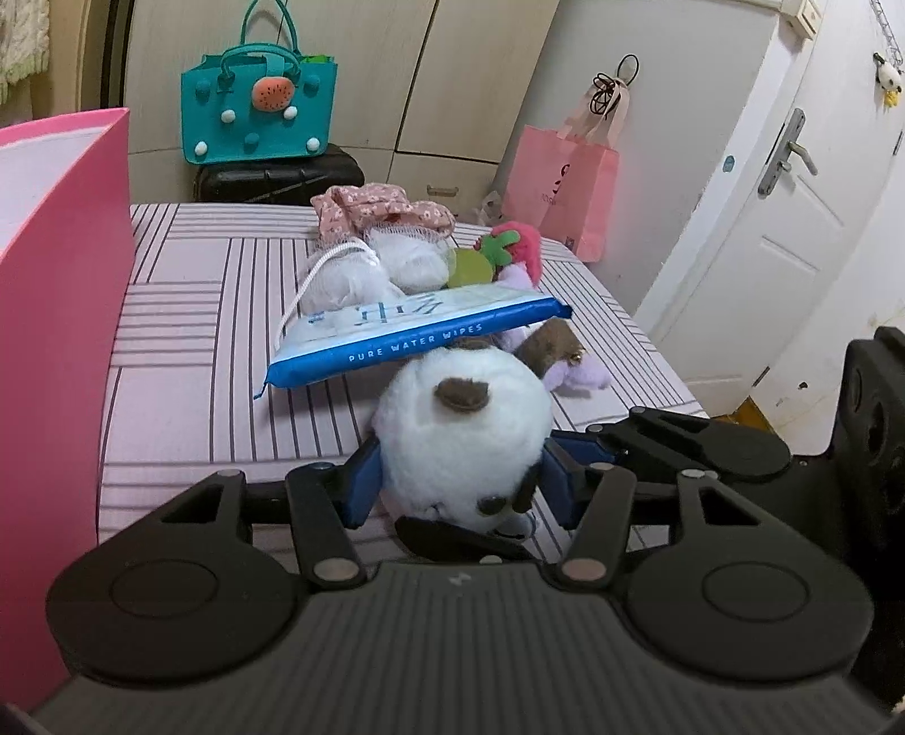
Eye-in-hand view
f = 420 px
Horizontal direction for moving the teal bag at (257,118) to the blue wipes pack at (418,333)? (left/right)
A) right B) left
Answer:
A
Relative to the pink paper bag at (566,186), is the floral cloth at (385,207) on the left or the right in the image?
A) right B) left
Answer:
B
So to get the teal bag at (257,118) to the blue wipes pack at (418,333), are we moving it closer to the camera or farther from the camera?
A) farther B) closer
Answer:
B
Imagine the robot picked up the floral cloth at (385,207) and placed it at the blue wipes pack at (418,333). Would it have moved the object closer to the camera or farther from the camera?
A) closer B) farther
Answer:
A
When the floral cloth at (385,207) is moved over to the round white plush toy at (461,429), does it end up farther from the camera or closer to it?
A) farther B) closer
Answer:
B
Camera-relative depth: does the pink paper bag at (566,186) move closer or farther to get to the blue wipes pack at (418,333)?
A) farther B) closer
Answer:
B
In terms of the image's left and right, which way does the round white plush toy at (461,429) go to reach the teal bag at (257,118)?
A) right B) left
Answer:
B
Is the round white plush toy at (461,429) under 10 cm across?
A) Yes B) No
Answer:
A
